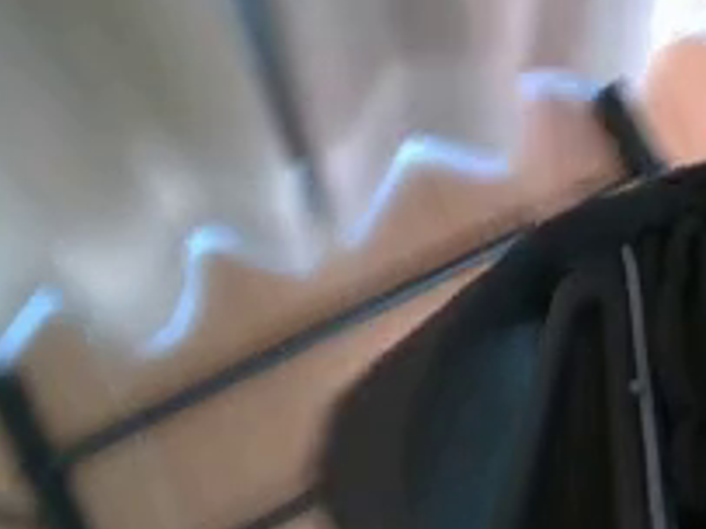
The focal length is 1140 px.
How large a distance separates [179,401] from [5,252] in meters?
0.249

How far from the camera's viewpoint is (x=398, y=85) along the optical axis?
3.990 ft

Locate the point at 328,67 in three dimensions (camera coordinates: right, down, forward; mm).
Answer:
(-17, -167, 1012)

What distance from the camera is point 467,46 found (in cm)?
111.3

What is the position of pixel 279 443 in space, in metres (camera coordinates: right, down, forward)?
(-0.077, 0.198, 1.293)

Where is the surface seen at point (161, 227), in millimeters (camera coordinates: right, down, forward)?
(-191, -36, 1251)

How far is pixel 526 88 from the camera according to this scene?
55.36 inches

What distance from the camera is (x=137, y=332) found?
1315mm

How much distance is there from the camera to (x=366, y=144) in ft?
4.043

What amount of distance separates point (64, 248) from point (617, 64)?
64.0 cm

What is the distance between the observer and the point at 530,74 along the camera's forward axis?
4.537 ft

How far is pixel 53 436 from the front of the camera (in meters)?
1.318

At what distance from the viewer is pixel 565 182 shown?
136.5cm

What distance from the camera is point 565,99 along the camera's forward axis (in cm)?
140.5
